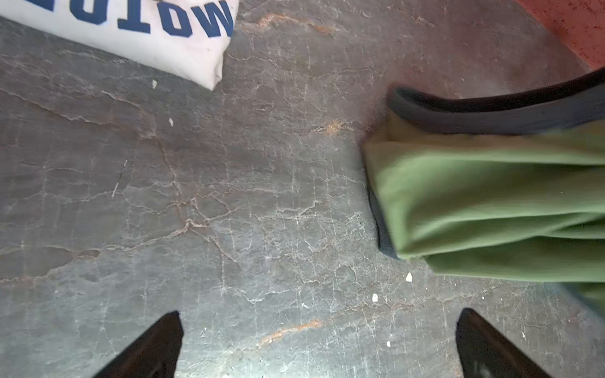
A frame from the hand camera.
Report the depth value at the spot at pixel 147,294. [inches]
approx. 7.9 inches

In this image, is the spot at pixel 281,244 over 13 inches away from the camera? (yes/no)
no

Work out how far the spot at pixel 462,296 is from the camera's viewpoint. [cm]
approx. 32.7 centimetres

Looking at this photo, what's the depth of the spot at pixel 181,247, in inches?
approx. 8.3 inches

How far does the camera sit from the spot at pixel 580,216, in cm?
approx. 17.2 centimetres

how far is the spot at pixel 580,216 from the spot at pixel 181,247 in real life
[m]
approx. 0.273 metres

